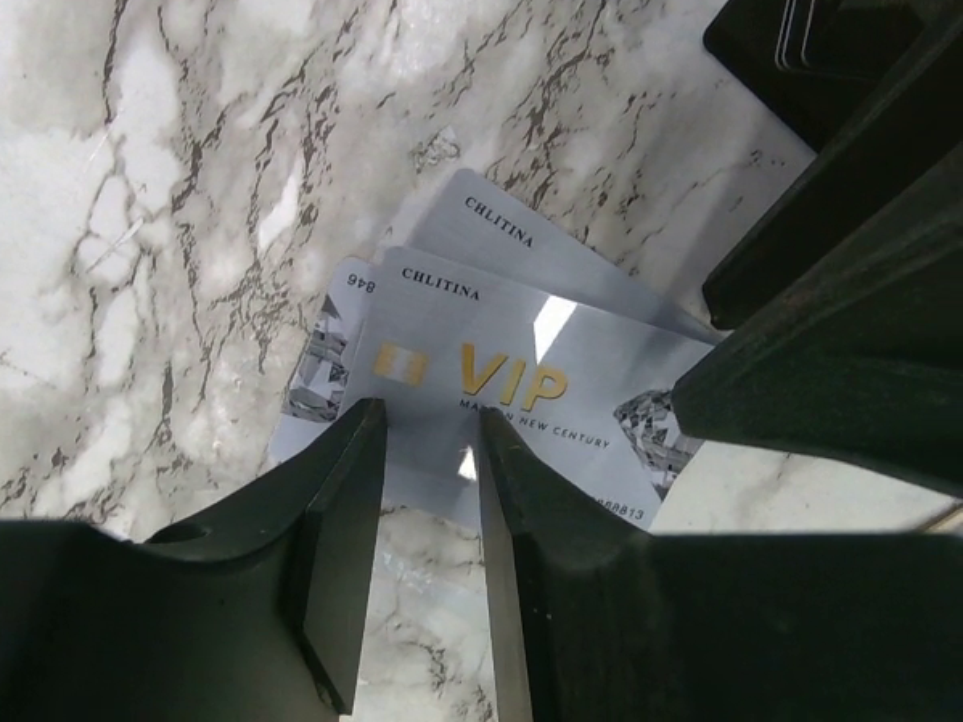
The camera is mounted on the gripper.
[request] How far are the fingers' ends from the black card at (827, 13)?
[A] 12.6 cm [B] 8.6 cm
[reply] A
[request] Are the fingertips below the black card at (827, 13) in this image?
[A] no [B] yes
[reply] B
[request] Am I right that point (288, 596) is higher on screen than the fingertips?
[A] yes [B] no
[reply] B
